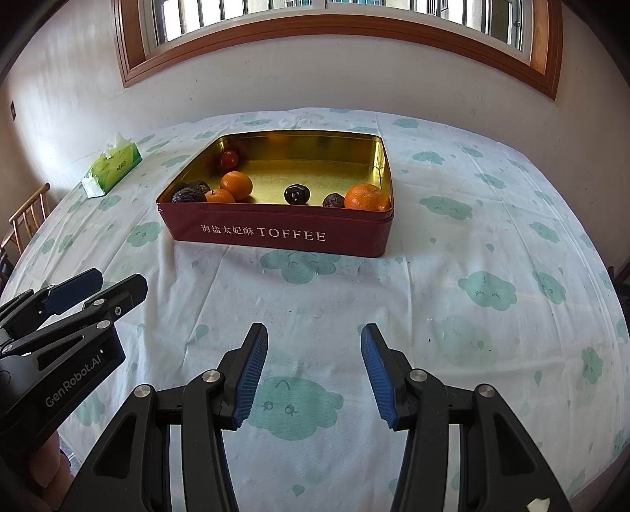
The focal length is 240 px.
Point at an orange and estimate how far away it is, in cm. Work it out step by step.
Location: (367, 198)
Edge pixels: (345, 194), (390, 199)
Apparent span = √((390 - 345)² + (199 - 194)²) = 45 px
Actual span ≈ 4.0 cm
Distance = focal length × actual span / apparent span = 240 × 4.0 / 45 = 21.3 cm
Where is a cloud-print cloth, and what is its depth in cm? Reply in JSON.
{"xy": [488, 292], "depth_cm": 18.6}
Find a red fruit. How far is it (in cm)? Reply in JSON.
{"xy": [229, 158], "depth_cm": 31.9}
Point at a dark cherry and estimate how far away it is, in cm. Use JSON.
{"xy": [296, 194], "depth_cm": 24.8}
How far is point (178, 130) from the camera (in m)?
0.52
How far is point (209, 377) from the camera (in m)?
0.07
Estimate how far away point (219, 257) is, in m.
0.22
